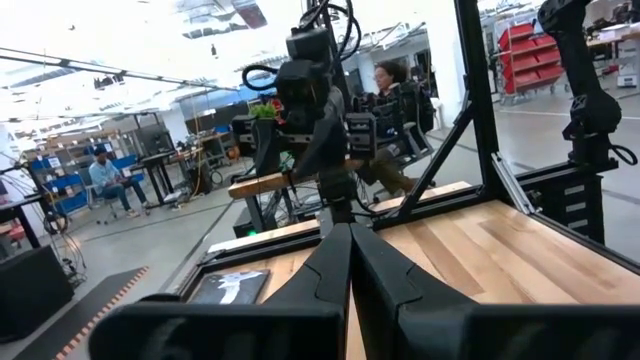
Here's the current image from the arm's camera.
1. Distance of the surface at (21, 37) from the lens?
382.7 cm.
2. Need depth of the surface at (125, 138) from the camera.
515.8 cm.
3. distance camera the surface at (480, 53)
67.7 cm.
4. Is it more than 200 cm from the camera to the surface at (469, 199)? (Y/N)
N.
